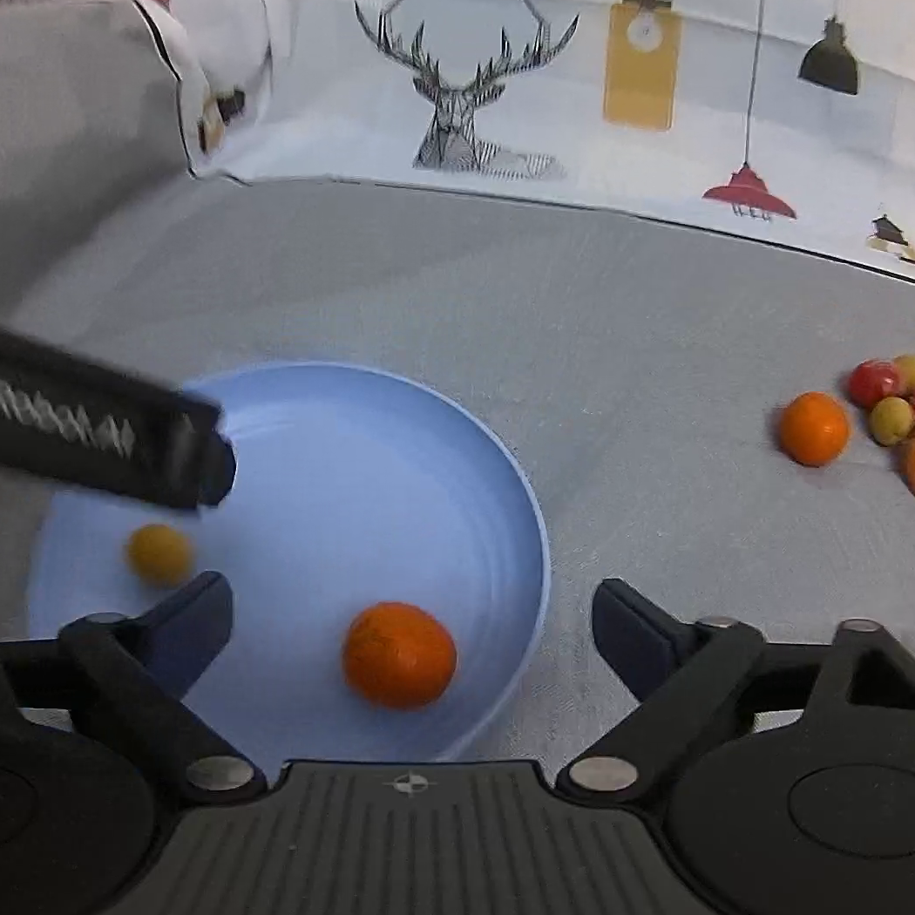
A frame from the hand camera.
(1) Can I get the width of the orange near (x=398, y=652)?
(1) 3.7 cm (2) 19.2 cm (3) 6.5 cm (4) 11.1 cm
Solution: 1
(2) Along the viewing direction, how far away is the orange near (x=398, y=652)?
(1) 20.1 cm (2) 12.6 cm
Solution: 1
